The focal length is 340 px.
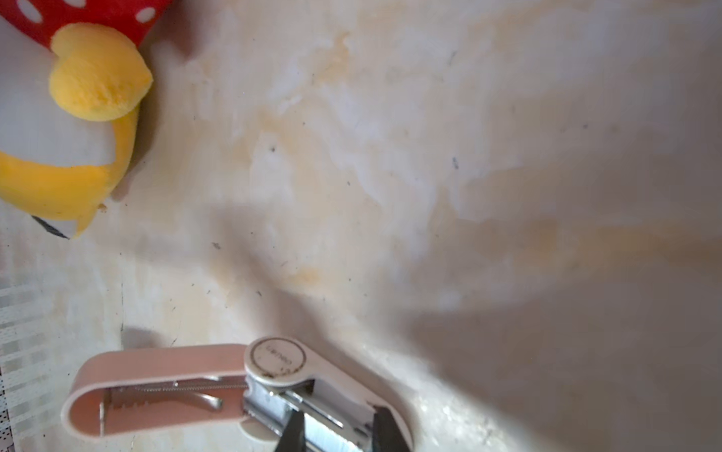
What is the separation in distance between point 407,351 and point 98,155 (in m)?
0.151

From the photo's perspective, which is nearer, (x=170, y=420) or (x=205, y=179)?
(x=170, y=420)

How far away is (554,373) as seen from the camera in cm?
9.0

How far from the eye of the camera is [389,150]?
10.7 cm

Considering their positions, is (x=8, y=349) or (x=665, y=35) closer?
(x=665, y=35)

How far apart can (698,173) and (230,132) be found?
14.6 cm

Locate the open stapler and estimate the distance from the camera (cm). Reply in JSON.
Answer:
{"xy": [159, 390], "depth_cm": 11.1}

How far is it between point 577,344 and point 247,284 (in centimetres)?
12.1

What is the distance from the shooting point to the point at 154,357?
112 mm

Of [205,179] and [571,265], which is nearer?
[571,265]

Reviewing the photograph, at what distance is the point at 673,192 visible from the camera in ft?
0.248

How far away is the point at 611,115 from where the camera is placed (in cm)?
7.9

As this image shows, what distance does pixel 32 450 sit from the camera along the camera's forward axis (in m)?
0.445

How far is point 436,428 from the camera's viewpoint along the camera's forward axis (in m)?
0.109

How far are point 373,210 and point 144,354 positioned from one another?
3.64 inches

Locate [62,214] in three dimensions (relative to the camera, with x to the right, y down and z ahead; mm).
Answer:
(-153, -6, 163)

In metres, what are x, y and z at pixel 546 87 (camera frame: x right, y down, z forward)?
(0.043, -0.030, 0.085)

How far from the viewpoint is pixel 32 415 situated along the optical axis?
421 mm
